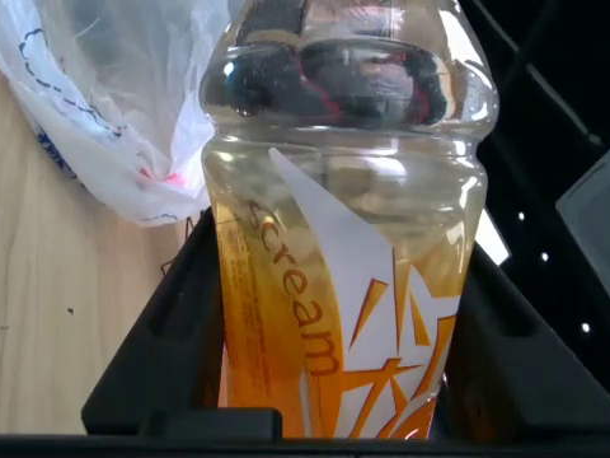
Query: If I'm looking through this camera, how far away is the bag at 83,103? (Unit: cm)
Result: Roughly 28.2 cm from the viewpoint.
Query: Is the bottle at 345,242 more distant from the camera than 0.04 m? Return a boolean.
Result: true
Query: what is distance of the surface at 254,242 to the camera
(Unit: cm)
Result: 8.3 cm.
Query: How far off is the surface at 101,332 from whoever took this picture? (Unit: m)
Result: The surface at 101,332 sits about 0.303 m away.
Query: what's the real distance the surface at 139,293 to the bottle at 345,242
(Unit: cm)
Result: approx 37.4 cm
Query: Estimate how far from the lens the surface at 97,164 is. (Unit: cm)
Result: I'd say 29.7 cm.
